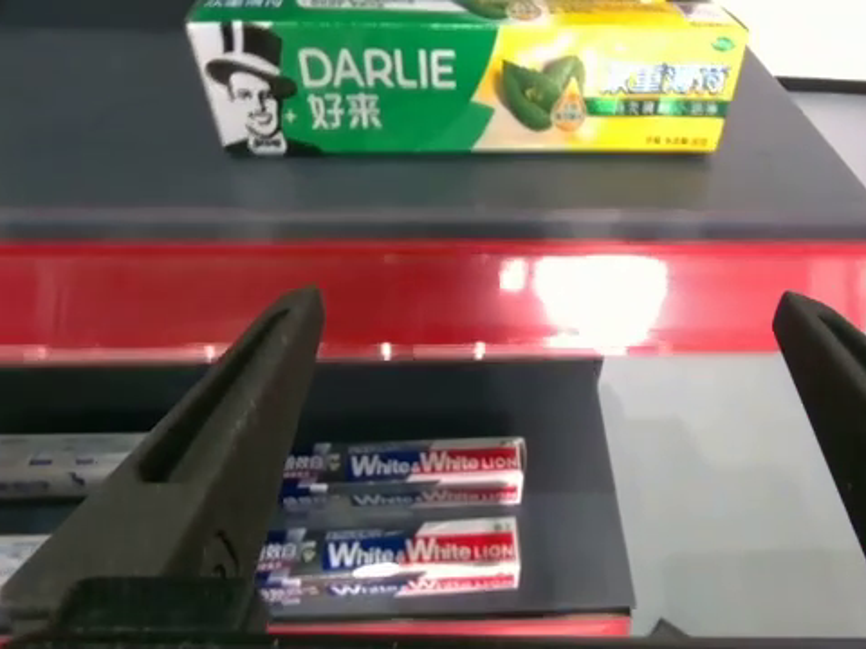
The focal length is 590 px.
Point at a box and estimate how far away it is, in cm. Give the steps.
Location: (336, 74)
Edges: (202, 78), (737, 78)
Size in pixels = 737 − 202 = 535 px
True size ≈ 19.2 cm
Distance from the camera = focal length × true size / size in pixels = 590 × 19.2 / 535 = 21.2 cm
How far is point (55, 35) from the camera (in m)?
0.294
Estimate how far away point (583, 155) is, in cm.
23.6
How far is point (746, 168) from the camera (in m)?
0.235
